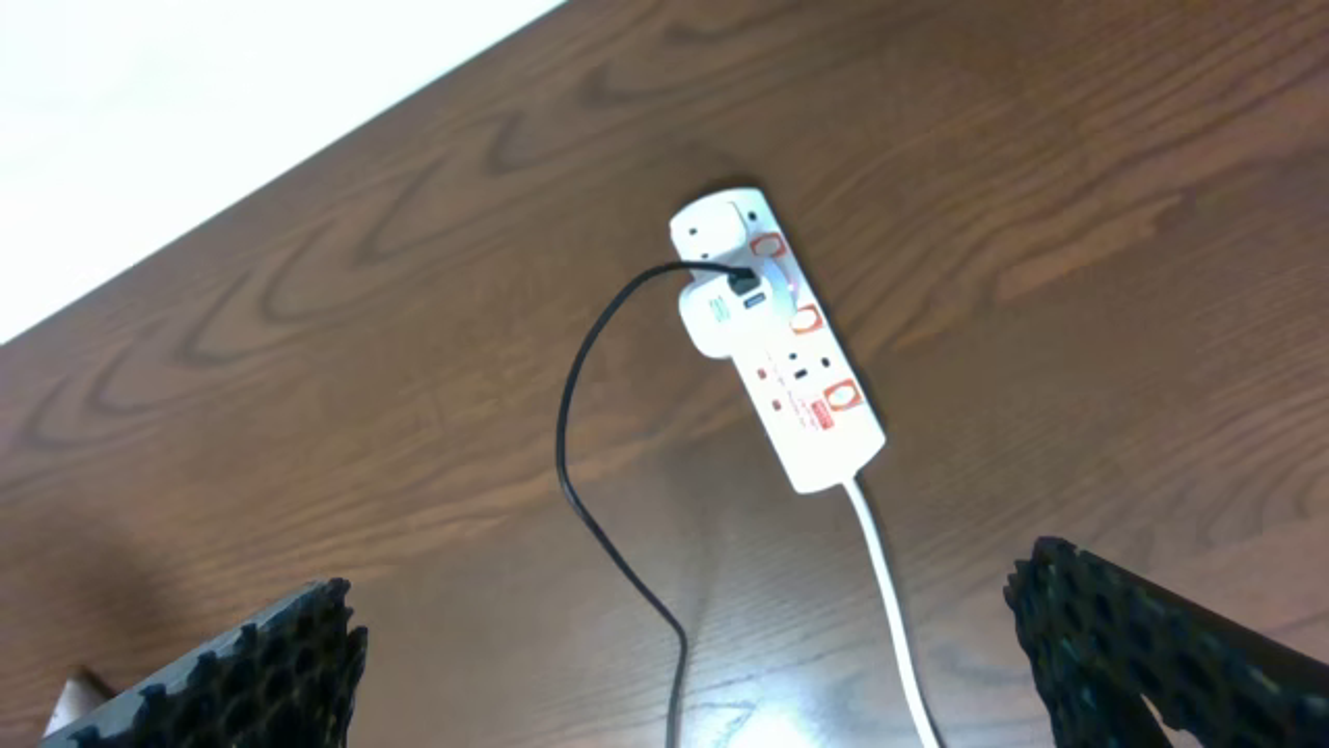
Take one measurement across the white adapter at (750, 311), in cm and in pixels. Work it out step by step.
Actual size ≈ 20.6 cm
Endpoints: (695, 203), (840, 484)
Apparent size = √((840 − 695)² + (484 − 203)²) = 316 px
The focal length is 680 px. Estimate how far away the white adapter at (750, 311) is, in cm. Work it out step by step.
Depth = focal length × actual size ÷ apparent size = 680 × 20.6 ÷ 316 = 44.3 cm
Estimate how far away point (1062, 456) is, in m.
0.413
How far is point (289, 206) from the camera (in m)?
0.575
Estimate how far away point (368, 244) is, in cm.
55.2
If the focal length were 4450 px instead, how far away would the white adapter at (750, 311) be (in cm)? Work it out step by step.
Depth = focal length × actual size ÷ apparent size = 4450 × 20.6 ÷ 316 = 290.1 cm
